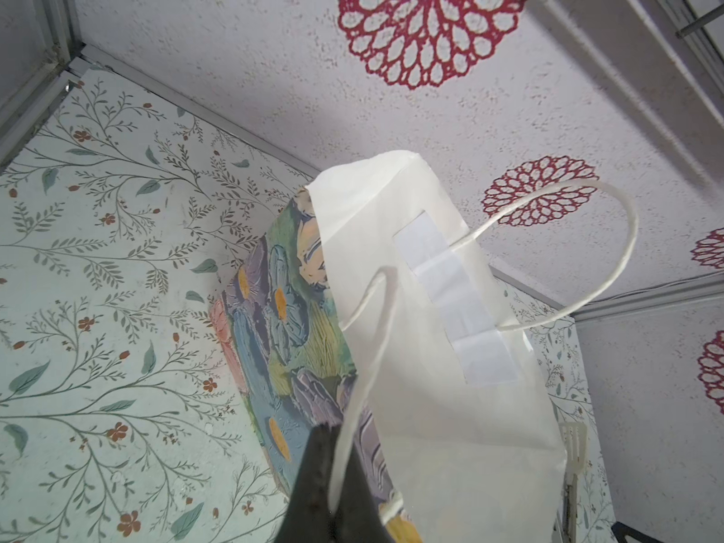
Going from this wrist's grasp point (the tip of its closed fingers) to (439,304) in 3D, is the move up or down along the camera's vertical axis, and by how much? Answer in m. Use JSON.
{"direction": "up", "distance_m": 0.025}

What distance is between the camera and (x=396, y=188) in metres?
0.236

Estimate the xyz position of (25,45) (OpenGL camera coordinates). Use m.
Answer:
(-0.399, 0.253, -0.317)

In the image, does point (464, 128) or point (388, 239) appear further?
point (464, 128)

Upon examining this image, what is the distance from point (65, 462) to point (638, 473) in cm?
101.5

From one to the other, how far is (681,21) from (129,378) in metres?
0.642

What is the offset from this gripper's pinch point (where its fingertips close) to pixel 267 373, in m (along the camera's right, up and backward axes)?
(-0.068, -0.029, -0.151)

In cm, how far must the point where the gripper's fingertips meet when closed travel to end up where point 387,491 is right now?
6.2

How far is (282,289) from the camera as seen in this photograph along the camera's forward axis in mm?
195

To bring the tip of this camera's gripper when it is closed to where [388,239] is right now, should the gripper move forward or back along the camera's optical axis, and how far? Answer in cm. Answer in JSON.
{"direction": "forward", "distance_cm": 15.6}

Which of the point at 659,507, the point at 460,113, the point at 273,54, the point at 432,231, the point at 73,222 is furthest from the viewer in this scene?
the point at 659,507

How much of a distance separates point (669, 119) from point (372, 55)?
1.343 ft

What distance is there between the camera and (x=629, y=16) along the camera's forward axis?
35.5 centimetres

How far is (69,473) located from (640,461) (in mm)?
1012

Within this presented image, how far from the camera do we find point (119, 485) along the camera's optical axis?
264 mm

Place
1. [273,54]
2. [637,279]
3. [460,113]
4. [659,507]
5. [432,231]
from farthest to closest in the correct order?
[637,279]
[659,507]
[460,113]
[273,54]
[432,231]

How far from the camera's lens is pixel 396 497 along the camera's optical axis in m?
0.134

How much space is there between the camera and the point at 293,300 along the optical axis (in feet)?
0.610

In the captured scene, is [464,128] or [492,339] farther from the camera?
[464,128]

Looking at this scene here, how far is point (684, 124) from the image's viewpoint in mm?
459

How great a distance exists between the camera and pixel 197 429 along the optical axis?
31.2 centimetres

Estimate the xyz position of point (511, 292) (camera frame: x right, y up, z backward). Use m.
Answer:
(0.339, -0.046, -0.737)

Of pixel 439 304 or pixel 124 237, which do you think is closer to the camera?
pixel 439 304

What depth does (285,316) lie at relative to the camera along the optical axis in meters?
0.197

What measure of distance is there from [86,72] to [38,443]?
15.99 inches

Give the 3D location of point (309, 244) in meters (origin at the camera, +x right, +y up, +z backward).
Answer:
(-0.030, 0.014, -0.164)

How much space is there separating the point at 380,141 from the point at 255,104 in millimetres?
200
